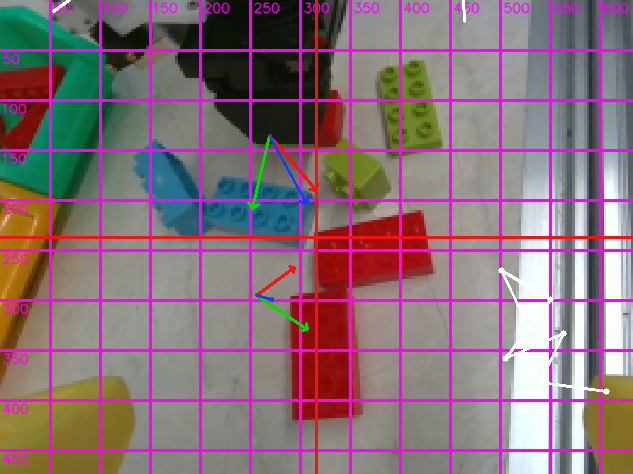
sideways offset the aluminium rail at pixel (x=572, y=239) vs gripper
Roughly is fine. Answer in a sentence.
Measured sideways from the fingers, the position of the aluminium rail at pixel (x=572, y=239) is 12 centimeters right.

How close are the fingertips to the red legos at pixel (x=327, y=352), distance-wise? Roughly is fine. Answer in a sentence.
The red legos at pixel (x=327, y=352) sits 14 centimeters from the gripper's fingertips.

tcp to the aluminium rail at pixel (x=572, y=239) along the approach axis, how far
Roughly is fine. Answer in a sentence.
Measured along the approach axis, the fingertips are short of the aluminium rail at pixel (x=572, y=239) by 15 centimeters.

